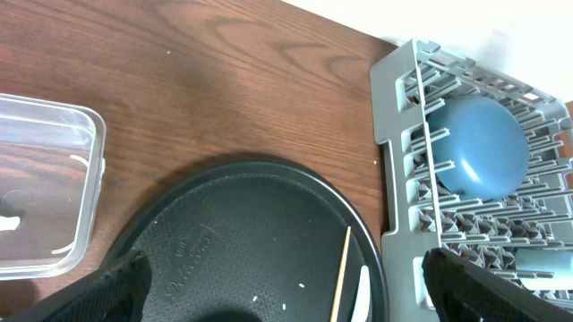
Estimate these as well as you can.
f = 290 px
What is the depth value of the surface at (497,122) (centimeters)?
About 48.6 centimeters

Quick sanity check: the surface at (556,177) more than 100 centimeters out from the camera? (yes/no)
No

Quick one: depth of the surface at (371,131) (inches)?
About 20.1 inches

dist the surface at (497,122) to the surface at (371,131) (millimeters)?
About 209 millimeters

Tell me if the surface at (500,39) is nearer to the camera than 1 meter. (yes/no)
Yes

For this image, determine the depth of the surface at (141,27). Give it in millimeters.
About 382 millimeters

